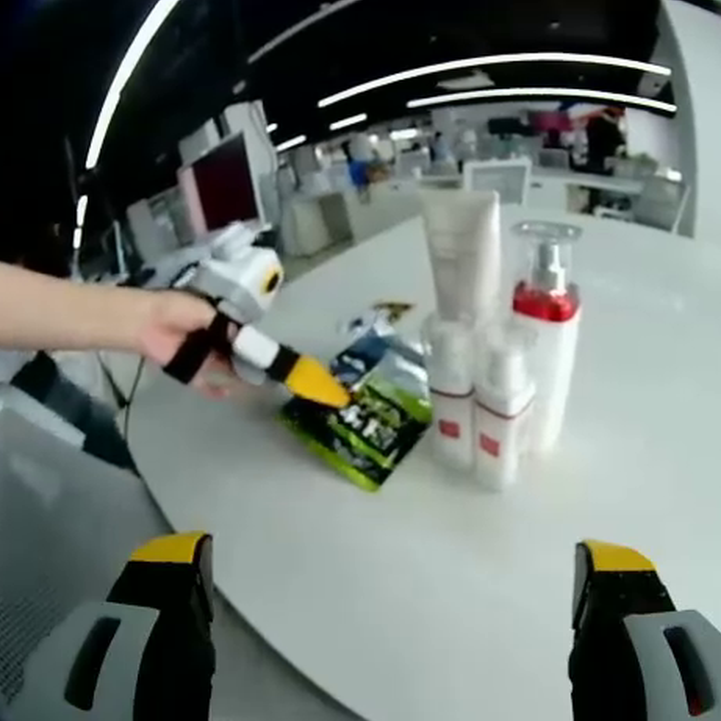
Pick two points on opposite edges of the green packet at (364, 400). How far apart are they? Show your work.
Real span: about 10.1 cm
Edge pixels: (330, 366), (412, 448)
Apparent span = sqrt((412 - 330)^2 + (448 - 366)^2) = 116 px
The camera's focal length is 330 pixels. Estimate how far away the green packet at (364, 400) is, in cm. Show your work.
Distance from the camera = focal length * real span / apparent span = 330 * 10.1 / 116 = 28.7 cm
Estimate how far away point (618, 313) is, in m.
0.353
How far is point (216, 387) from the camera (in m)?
0.294
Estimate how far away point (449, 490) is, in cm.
22.8
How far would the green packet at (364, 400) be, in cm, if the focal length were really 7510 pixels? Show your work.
Distance from the camera = focal length * real span / apparent span = 7510 * 10.1 / 116 = 653.9 cm
